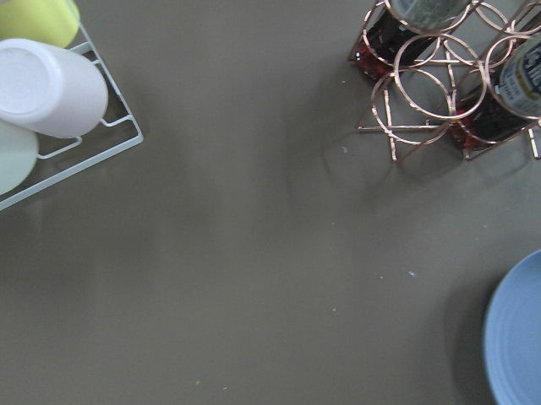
Please determine whether the surface at (464, 93) is closer to the camera than the surface at (422, 345).
Answer:
No.
What's the depth of the surface at (185, 124) in this frame, in m? Round it.
Answer:
0.43
Can you tell if the surface at (227, 301) is more than 0.3 metres away from the camera?
Answer:
Yes.
